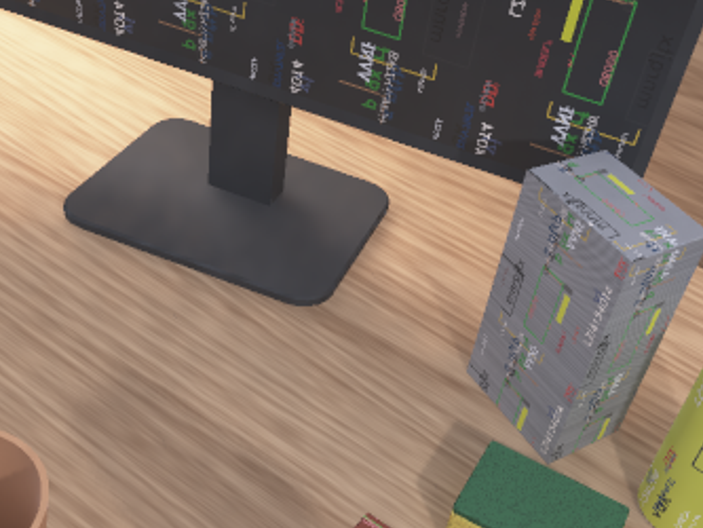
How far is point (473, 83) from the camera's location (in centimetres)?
61.0

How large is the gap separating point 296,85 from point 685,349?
1.168 ft

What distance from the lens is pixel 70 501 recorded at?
0.532m

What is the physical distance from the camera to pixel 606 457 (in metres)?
0.603

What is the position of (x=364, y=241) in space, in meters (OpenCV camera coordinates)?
(0.011, -0.018, 0.734)

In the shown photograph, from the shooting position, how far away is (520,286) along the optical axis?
0.570m

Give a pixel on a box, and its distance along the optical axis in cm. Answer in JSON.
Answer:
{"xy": [581, 300], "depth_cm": 52.4}

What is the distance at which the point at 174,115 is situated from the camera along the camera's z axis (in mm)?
854

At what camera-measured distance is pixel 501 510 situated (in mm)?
516

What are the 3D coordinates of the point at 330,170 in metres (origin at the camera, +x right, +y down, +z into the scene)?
(-0.017, -0.081, 0.802)

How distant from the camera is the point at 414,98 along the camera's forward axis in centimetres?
63.3

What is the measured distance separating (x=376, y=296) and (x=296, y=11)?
0.701ft

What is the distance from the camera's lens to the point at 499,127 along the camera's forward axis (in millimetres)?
621
